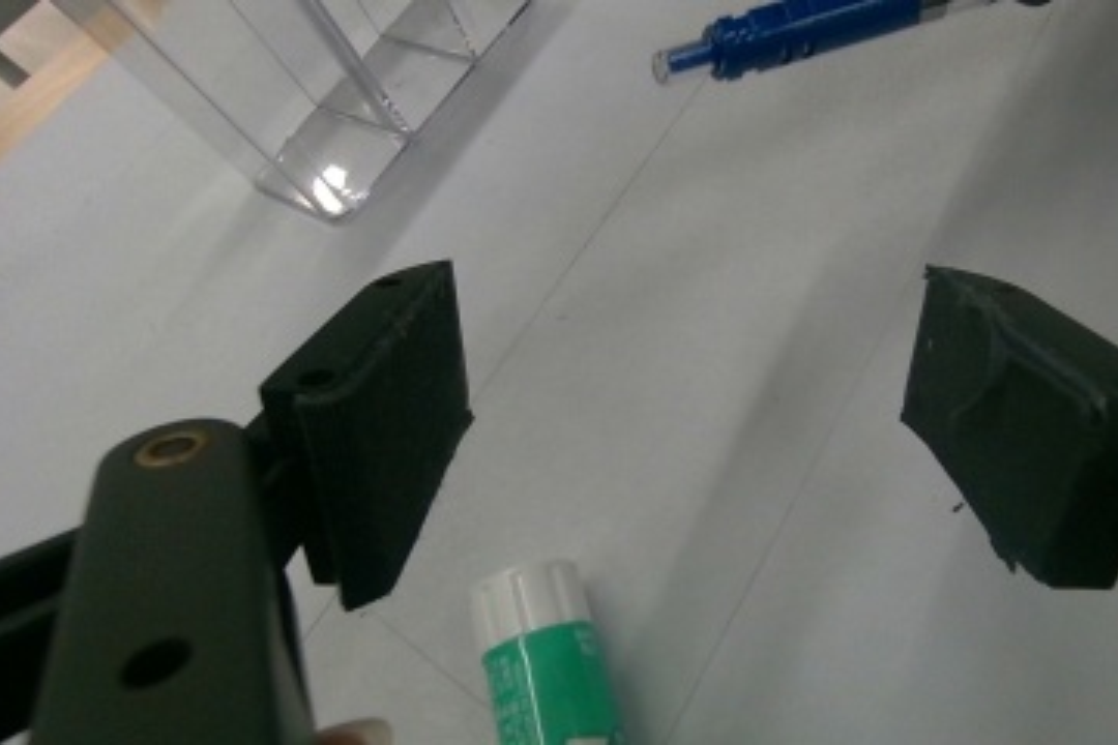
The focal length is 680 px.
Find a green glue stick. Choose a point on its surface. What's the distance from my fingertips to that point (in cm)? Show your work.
Where the fingertips would meet: at (672, 343), depth: about 10.8 cm
Green glue stick: at (548, 684), depth: about 13.3 cm
Forward = object depth - fingertip depth = 13.3 - 10.8 = 2.5 cm
Right of the fingertips: about -2.3 cm
Down from the fingertips: about 6.6 cm
Total distance = sqrt(forward^2 + right^2 + down^2) = sqrt(2.5^2 + (-2.3)^2 + 6.6^2) = 7.4 cm
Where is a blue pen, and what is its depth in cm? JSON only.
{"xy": [749, 35], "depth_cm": 12.6}
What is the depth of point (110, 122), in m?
0.306
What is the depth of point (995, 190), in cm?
18.6
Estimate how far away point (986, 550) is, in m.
0.147
